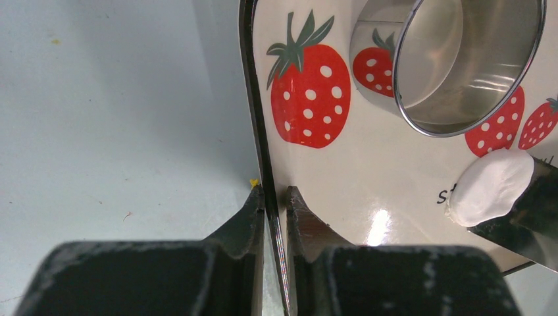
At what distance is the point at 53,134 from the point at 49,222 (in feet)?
0.14

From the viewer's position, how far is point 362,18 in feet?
0.41

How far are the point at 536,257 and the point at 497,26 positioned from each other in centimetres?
19.3

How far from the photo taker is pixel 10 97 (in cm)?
10.3

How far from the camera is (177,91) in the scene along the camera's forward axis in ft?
0.39

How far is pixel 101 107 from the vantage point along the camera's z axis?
11.4 centimetres

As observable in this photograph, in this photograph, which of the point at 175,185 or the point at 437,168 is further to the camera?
the point at 437,168

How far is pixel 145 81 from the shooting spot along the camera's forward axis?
0.375 ft

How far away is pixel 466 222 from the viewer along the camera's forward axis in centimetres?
21.0

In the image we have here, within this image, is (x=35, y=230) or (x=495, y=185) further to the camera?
(x=495, y=185)

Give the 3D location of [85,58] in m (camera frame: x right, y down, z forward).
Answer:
(-0.073, -0.037, 0.105)

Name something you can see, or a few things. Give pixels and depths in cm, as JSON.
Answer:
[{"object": "dumpling wrapper", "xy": [493, 188], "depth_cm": 19.7}]

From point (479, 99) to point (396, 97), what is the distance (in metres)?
0.06

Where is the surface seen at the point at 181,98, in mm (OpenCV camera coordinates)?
(-43, -26, 121)

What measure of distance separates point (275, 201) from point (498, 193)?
0.584ft

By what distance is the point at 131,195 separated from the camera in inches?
5.26

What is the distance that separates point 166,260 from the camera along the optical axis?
0.109ft

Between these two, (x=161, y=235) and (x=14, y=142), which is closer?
(x=14, y=142)
